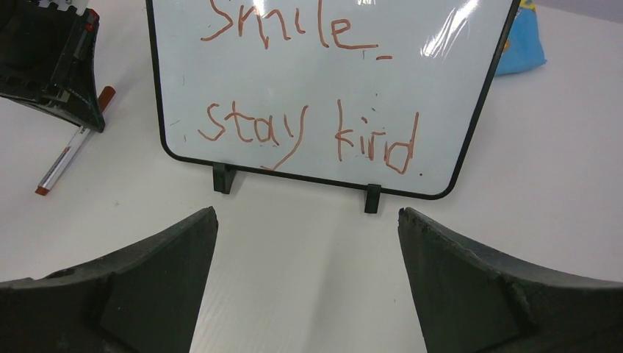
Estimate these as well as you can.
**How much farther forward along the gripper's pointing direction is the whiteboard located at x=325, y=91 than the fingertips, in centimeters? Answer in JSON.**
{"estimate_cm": 15.5}

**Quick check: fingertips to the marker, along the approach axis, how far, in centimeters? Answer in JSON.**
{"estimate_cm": 15.3}

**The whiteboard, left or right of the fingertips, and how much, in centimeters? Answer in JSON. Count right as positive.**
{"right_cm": 1.6}

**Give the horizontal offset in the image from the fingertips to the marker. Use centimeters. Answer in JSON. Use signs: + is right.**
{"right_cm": -27.1}

